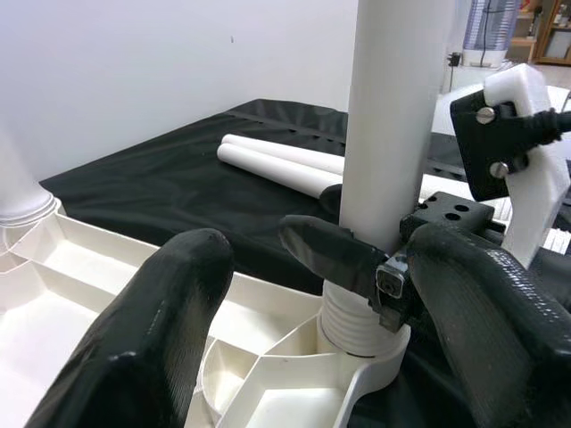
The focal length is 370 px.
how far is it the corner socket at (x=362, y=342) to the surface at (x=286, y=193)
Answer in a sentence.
The real-world distance between the corner socket at (x=362, y=342) and the surface at (x=286, y=193) is approximately 22.3 centimeters.

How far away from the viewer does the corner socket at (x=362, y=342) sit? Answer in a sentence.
The image puts the corner socket at (x=362, y=342) at a depth of 20.1 centimeters.

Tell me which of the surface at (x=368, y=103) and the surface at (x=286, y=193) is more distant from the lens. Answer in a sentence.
Checking the surface at (x=368, y=103) against the surface at (x=286, y=193), the farther from the camera turns out to be the surface at (x=286, y=193).

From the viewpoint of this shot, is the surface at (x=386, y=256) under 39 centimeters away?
Yes.

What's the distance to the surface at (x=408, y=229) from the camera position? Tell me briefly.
The surface at (x=408, y=229) sits 17.3 centimeters from the camera.

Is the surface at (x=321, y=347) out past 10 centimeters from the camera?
Yes.

